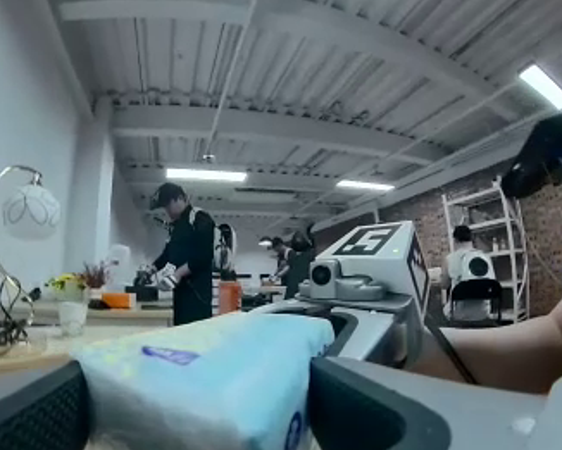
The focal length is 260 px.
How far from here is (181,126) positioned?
2.887m

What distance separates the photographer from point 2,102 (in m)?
0.915

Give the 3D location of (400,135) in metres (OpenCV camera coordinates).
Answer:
(1.959, -1.415, 4.198)

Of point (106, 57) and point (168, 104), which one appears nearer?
point (106, 57)

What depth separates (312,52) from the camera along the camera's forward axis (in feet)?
8.107

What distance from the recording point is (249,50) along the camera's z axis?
2.330 meters

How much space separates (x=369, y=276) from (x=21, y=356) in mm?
569

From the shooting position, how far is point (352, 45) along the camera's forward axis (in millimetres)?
2124

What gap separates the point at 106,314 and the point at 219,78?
2645mm

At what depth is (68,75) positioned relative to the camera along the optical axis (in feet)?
5.485

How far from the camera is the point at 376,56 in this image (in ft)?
7.392

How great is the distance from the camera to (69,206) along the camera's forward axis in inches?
79.95

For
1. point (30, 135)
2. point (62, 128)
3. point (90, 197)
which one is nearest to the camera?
point (30, 135)

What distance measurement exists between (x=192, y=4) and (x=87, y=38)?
44.19 inches

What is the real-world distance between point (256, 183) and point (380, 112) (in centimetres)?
226.1

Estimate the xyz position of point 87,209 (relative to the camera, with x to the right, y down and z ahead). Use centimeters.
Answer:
(-190.5, -18.9, 211.4)

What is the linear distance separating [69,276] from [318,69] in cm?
304.9

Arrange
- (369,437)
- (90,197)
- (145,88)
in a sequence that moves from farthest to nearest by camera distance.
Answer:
1. (145,88)
2. (90,197)
3. (369,437)

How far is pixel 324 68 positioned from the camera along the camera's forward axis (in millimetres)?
2715

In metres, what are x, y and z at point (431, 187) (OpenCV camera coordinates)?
(2.843, -0.712, 4.902)

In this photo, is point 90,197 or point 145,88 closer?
point 90,197

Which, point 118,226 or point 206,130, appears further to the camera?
point 118,226

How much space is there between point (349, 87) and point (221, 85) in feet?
4.917
